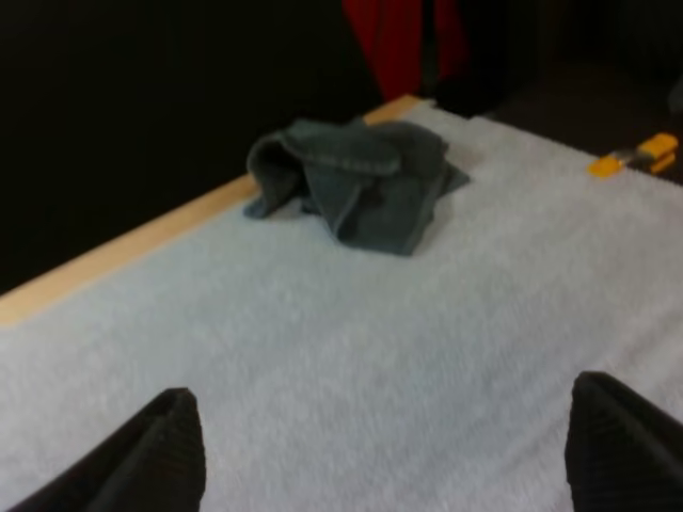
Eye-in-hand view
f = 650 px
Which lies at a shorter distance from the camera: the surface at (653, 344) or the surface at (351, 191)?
The surface at (653, 344).
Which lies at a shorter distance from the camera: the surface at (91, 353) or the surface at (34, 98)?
The surface at (91, 353).
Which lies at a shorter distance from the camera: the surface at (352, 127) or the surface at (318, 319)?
The surface at (318, 319).
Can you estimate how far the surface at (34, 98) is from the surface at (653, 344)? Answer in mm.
929 mm.
